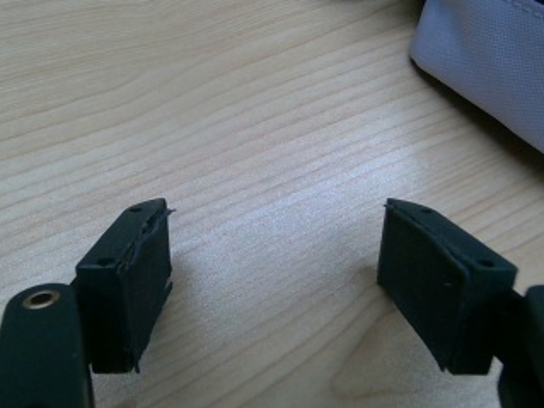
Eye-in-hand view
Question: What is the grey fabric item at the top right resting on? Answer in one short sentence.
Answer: The grey fabric item is resting on the wooden surface.

Question: How far are the case located at (x=526, y=77) and the surface at (x=202, y=41) from each other? No need to be exact.
Answer: 12 centimeters

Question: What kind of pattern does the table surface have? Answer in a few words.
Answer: Light wood grain lines

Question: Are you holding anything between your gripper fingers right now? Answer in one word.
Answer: No

